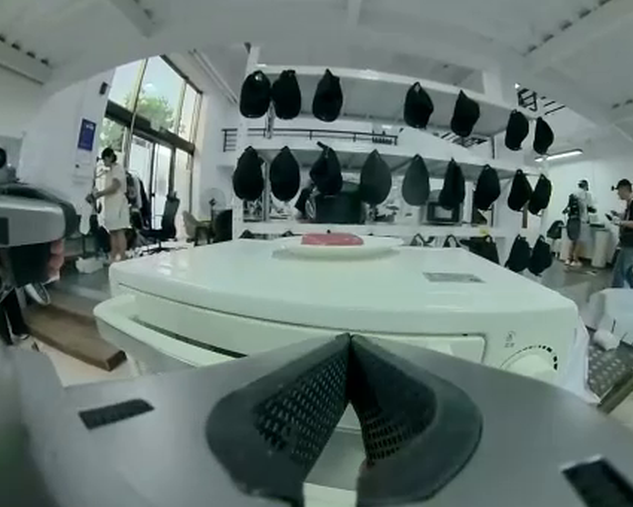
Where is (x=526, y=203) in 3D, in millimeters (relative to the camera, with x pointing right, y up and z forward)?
(1331, 293, 1048)

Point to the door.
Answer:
(222, 333)

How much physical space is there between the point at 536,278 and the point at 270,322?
187.2 centimetres

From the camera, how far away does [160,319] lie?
193 mm

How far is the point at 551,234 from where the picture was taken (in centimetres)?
338.3

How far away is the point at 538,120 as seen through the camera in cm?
91.9

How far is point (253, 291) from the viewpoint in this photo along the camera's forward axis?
172 millimetres

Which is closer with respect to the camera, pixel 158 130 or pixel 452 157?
pixel 452 157

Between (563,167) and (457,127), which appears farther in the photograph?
(563,167)

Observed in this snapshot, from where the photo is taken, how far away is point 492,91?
142.7cm

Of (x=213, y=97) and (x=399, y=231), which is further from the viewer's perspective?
(x=213, y=97)

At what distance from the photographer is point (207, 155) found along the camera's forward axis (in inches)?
248.72

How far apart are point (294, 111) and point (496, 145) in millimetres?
1829

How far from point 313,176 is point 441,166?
78.9 cm

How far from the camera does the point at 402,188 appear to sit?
1082mm

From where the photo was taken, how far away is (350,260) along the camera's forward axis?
0.257 m

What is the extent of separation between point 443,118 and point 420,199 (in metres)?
0.841

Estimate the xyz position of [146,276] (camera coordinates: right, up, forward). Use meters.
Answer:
(-0.165, -0.025, 0.200)
